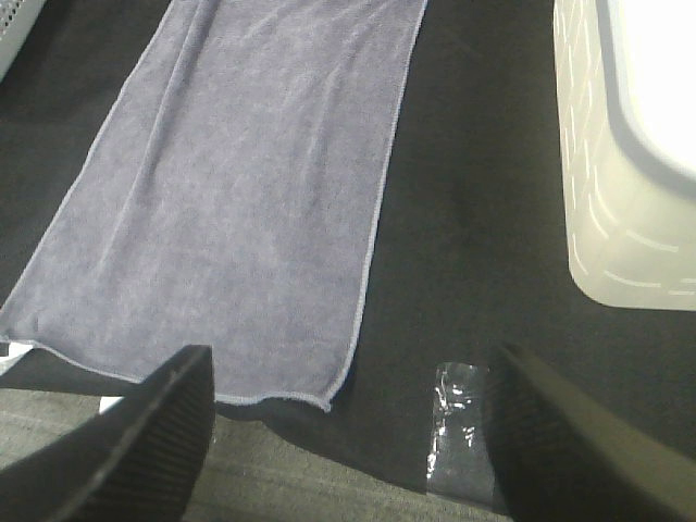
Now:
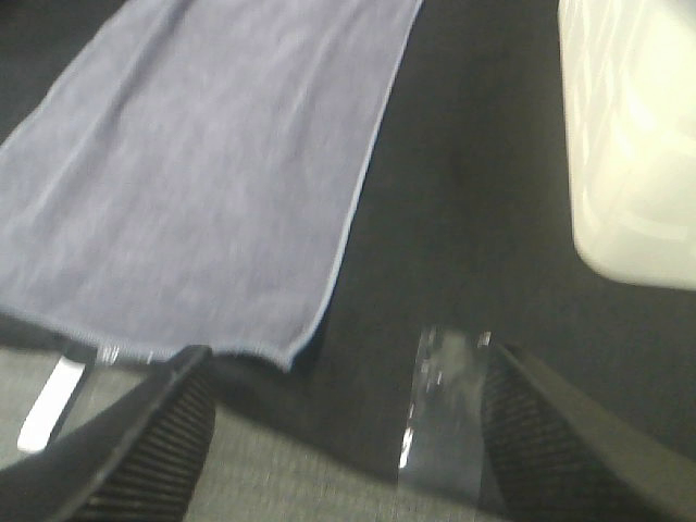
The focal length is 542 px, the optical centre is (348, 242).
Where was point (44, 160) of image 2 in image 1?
[95, 224]
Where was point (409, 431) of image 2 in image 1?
[433, 451]
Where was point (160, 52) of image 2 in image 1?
[181, 105]
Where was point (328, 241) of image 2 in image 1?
[352, 285]
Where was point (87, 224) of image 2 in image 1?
[143, 284]
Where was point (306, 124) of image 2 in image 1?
[321, 170]
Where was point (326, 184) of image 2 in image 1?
[345, 229]
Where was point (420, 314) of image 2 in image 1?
[435, 349]
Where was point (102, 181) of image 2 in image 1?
[150, 241]
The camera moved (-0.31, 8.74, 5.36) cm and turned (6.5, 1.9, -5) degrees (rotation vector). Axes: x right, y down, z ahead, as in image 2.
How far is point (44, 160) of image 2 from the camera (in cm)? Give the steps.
Match in image 1: (95, 224)
Lens distortion: small
Without the rotation = (95, 224) rotated by (-6.5, -1.9, 5) degrees = (73, 263)
Shift in y = 263 - 160 = 103 px
Pixels from centre = 263 - 242 = 21 px
Depth = (focal length * move down - pixels from centre * move ahead) / shift = (542 * 8.74 - 21 * 5.36) / 103 = (4737.08 - 112.56) / 103 = 4624.52 / 103 = 44.9 cm
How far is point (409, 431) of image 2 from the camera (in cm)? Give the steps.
Match in image 1: (433, 451)
Lens distortion: small
Without the rotation = (433, 451) rotated by (-6.5, -1.9, 5) degrees = (397, 530)
Shift in y = 530 - 431 = 99 px
Pixels from centre = 530 - 242 = 288 px
Depth = (focal length * move down - pixels from centre * move ahead) / shift = (542 * 8.74 - 288 * 5.36) / 99 = (4737.08 - 1543.68) / 99 = 3193.4 / 99 = 32.3 cm
